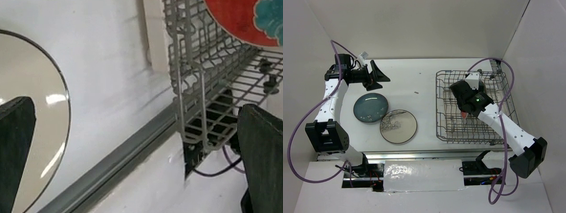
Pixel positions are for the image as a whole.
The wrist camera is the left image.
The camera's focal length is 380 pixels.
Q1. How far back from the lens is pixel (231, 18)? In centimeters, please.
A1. ~56.4 cm

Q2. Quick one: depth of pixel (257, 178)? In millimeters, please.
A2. ~124 mm

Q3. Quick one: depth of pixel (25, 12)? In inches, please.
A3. ~15.7 in

